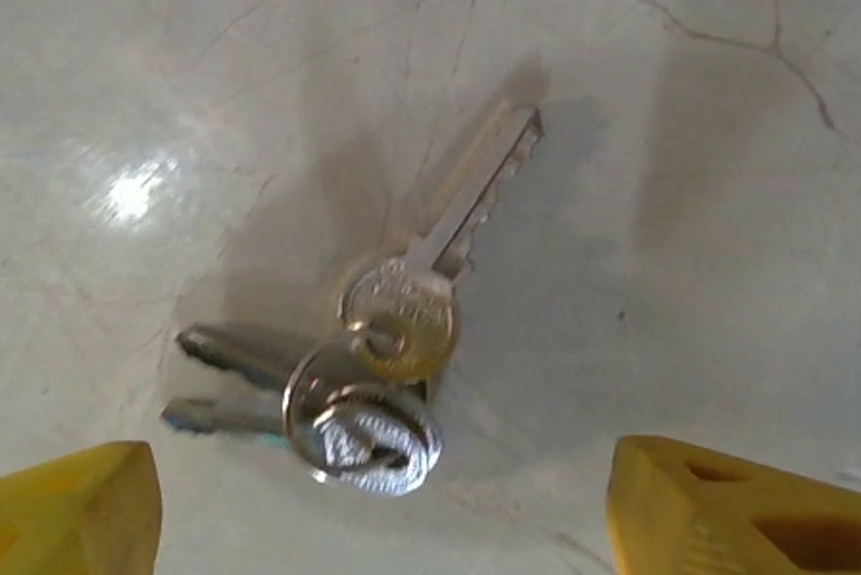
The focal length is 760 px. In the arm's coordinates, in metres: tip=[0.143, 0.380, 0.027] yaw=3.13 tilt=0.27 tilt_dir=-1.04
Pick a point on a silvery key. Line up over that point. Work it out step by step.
Silvery key: at (441, 237)
Going straight down, the gripper lands at: (390, 445)
Gap right in the image ≈ 0.007 m
Gap up in the image ≈ 0.028 m
Image right, in the arm's axes = (cos(yaw), sin(yaw)) = (cos(3.13), sin(3.13)) = (-1.000, 0.012)
Image up, in the arm's axes = (-sin(yaw), cos(yaw)) = (-0.012, -1.000)
Move = gap right × image right + gap up × image up = 0.007 × (-1.000, 0.012) + 0.028 × (-0.012, -1.000) = (-0.007, -0.028) m
Goal = tip + move = (0.143, 0.380) + (-0.007, -0.028) = (0.136, 0.352) m
Length of the move = √((-0.007)² + (-0.028)²) = 0.029 m
Already lined up (within 0.02 m)? 0.029 ≥ 0.02, so no
